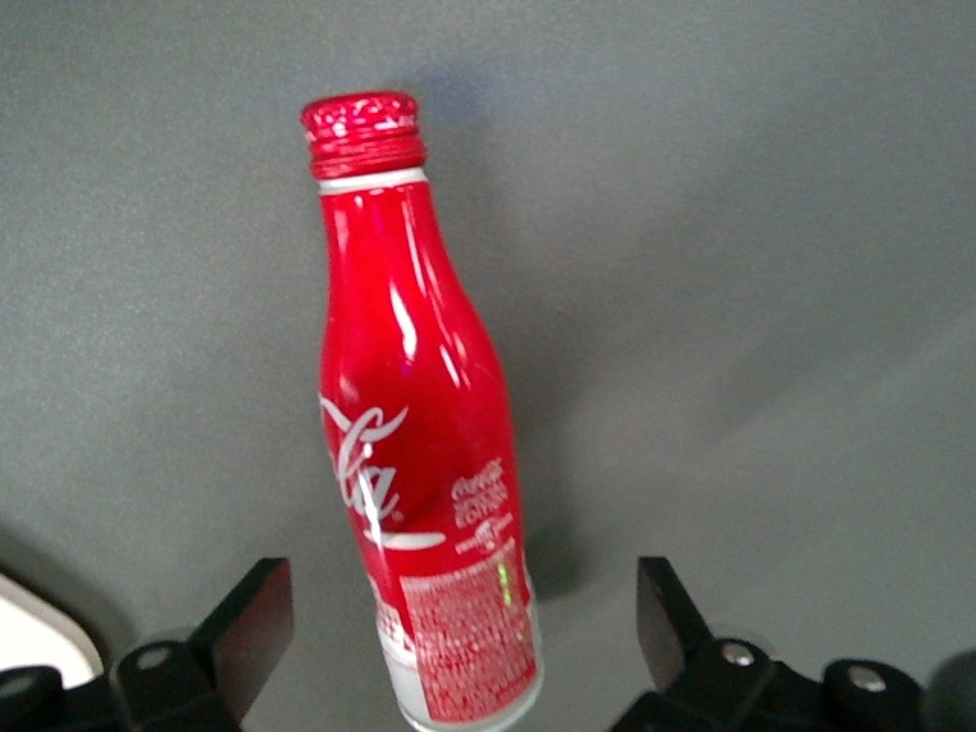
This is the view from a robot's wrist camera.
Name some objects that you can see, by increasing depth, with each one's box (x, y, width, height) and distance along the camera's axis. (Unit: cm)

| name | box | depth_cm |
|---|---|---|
| red Coca-Cola bottle | [302, 92, 241, 640] | 13.0 |
| white plastic object | [0, 573, 104, 115] | 20.1 |

